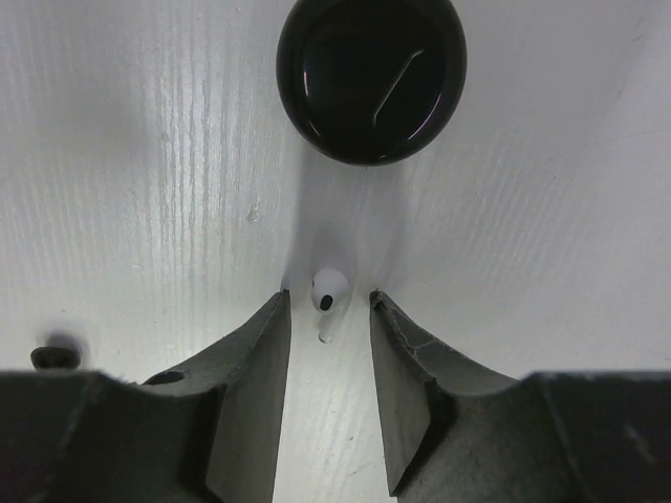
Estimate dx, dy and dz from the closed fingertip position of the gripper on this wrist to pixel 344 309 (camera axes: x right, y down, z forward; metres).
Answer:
(0.005, 0.005, 0.005)

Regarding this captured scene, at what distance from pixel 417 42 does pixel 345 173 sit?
45 millimetres

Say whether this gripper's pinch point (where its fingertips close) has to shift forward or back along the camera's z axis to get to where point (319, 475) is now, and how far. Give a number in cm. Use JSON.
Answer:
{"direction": "forward", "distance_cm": 4.8}

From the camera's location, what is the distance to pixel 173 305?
0.497 feet

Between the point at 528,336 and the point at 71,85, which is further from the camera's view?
the point at 528,336

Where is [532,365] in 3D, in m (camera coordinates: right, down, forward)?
(0.082, 0.047, 0.170)

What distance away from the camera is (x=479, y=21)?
114mm

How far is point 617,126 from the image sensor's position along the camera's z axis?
12.8 cm

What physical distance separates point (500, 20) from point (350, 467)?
0.192 meters

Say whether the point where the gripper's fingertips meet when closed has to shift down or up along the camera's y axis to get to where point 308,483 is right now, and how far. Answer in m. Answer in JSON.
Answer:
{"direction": "down", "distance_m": 0.097}

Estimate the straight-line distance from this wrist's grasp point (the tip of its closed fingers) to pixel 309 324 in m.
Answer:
0.016

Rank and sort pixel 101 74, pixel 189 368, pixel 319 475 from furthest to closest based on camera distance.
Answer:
pixel 319 475 → pixel 101 74 → pixel 189 368

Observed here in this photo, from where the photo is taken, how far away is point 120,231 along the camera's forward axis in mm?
138

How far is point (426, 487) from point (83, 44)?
13.7 centimetres

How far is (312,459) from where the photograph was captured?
19.2 cm

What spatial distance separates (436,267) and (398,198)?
0.031m

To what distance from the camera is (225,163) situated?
0.129 metres

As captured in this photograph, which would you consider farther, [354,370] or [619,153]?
[354,370]

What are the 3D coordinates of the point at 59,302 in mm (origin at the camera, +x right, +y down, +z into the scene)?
(-102, 18, 149)

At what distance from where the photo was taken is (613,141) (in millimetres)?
130

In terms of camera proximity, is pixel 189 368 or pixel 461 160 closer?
pixel 189 368

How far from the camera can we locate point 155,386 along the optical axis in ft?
0.219

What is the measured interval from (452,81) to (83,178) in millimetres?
115

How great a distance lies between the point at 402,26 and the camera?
9.7 cm

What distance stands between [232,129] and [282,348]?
0.067 meters

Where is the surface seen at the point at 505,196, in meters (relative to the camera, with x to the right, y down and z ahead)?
(0.057, -0.019, 0.137)

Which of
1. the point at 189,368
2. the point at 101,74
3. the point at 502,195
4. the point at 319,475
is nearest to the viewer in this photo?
the point at 189,368
